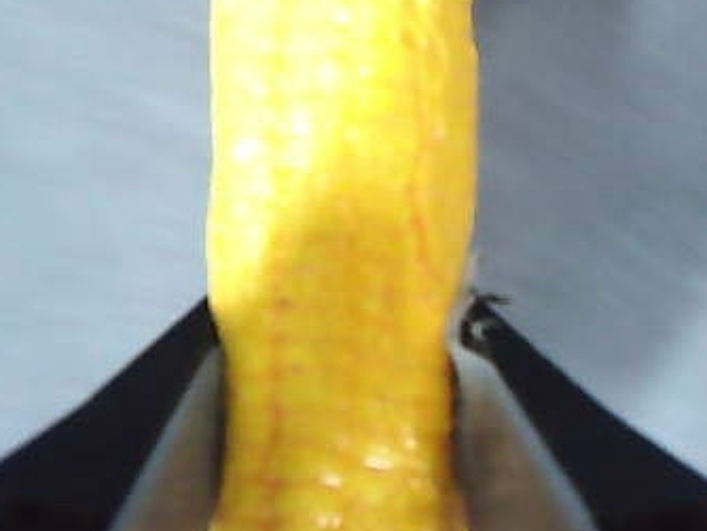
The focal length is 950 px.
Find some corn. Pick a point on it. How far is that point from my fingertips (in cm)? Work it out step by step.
Where the fingertips would meet: pixel (342, 320), depth ≈ 13.4 cm
Corn: pixel (341, 202), depth ≈ 10.7 cm
Ahead = object depth − fingertip depth = 10.7 − 13.4 = -2.7 cm
Right of the fingertips ≈ 0.0 cm
Down from the fingertips ≈ -1.9 cm
Straight-line distance = √(ahead² + right² + down²) = √((-2.7)² + 0.0² + (-1.9)²) = 3.3 cm
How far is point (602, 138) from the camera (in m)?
0.179
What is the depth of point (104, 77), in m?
0.199
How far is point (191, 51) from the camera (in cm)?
19.5
